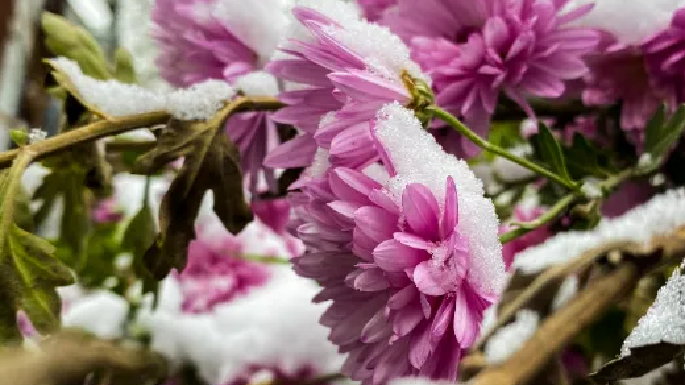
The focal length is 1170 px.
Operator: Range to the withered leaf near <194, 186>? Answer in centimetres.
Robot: 26.5cm
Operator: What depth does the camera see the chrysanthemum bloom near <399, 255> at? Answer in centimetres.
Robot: 21.2cm
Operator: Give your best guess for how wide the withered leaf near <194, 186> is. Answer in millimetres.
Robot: 26mm
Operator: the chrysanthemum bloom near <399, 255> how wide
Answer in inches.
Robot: 2.0in
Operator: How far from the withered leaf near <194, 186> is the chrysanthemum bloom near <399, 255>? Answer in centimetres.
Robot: 7.1cm
